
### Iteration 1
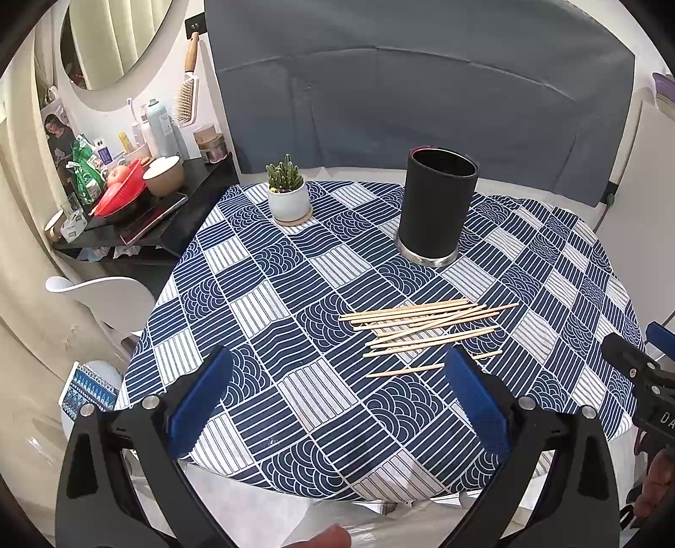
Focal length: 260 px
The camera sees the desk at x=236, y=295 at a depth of 0.386 m.
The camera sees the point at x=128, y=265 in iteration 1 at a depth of 0.523 m.

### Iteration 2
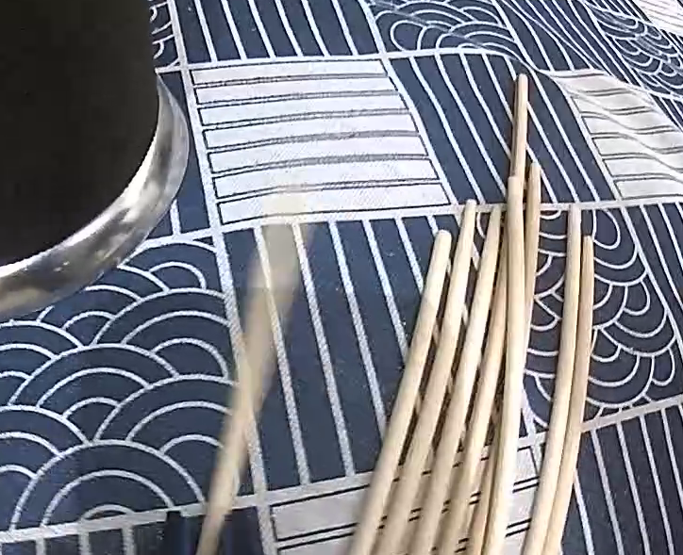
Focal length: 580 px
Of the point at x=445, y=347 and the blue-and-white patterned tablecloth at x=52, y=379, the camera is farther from the point at x=445, y=347.

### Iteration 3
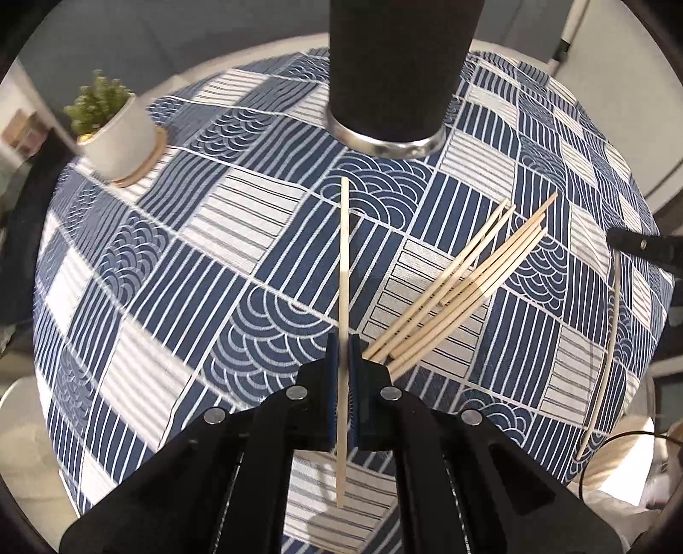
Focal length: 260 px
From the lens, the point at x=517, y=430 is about 0.130 m away.
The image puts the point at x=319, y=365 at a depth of 0.098 m.
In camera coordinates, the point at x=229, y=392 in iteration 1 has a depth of 0.285 m.
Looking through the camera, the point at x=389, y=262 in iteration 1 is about 0.419 m away.

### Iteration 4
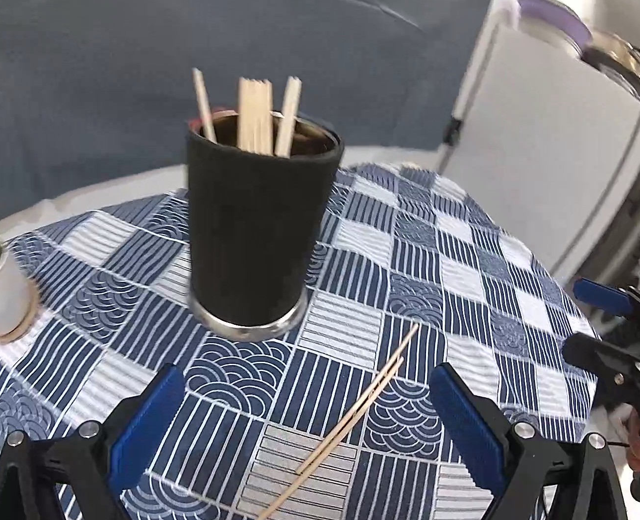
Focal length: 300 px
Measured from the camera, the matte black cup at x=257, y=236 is 0.187 m away.

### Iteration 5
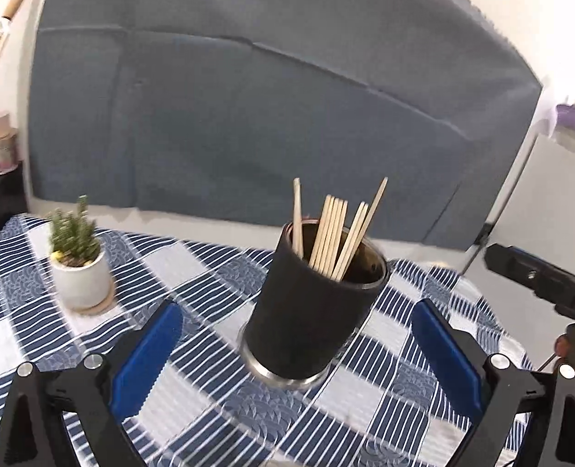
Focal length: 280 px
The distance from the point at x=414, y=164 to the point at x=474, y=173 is 0.230 m.
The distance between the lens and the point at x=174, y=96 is 0.365 m.
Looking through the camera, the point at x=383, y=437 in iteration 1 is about 0.246 m away.
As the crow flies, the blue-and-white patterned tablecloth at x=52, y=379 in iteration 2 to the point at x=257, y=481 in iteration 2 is 0.057 m.

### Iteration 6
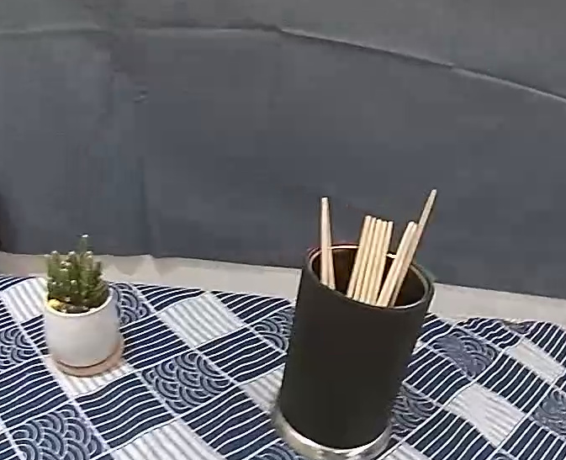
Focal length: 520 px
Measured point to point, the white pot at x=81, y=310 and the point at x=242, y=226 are 0.267 m apart.
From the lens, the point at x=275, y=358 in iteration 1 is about 0.314 m away.
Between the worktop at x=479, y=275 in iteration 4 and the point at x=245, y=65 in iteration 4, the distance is 0.468 m.
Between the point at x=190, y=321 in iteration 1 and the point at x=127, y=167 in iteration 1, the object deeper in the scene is the point at x=127, y=167 in iteration 1.
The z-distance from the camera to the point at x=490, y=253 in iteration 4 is 0.475 m.
